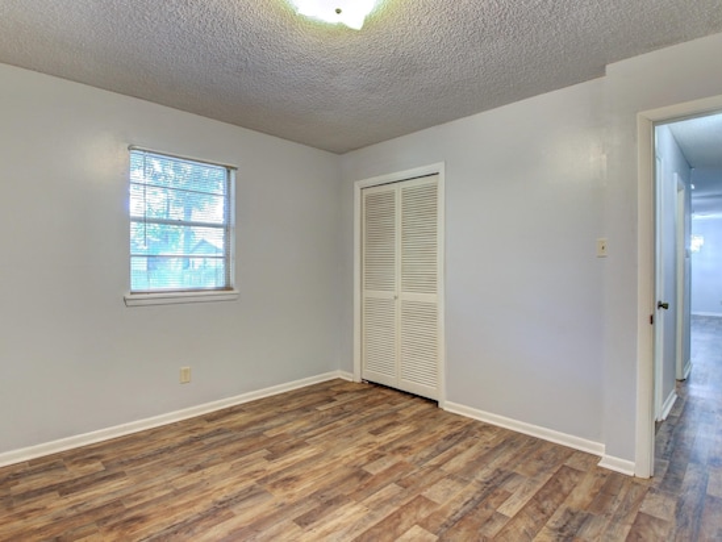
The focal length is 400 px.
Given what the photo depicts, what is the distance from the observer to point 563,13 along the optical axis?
193cm

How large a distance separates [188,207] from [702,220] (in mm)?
11817

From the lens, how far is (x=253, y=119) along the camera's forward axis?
10.7 feet

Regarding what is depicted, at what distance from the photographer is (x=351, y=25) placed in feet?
6.04

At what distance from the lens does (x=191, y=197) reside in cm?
318

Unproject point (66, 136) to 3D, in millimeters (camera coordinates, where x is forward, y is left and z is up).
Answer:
(2551, 1946, 890)

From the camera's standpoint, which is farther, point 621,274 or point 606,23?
point 621,274

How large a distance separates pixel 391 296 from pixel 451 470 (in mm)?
1819

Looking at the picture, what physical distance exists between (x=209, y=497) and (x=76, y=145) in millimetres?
2376

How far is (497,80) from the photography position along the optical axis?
2.63 metres

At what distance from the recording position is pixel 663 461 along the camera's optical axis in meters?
2.53

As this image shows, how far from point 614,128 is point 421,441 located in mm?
2340

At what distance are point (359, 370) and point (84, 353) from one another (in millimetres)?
2466

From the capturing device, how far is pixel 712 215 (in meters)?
9.22

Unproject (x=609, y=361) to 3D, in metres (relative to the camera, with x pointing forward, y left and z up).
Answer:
(2.48, -1.51, -0.55)

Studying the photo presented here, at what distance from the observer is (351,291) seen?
167 inches

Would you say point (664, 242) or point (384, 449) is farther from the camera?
point (664, 242)

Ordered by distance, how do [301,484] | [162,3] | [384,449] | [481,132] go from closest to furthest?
[162,3] → [301,484] → [384,449] → [481,132]

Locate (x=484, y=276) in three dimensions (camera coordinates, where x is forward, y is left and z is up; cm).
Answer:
(317, -97, -5)

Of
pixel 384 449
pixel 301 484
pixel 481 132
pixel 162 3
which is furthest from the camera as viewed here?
pixel 481 132

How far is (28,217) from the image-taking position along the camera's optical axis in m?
2.41

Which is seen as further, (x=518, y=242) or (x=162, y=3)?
(x=518, y=242)

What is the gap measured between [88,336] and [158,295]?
0.51 meters
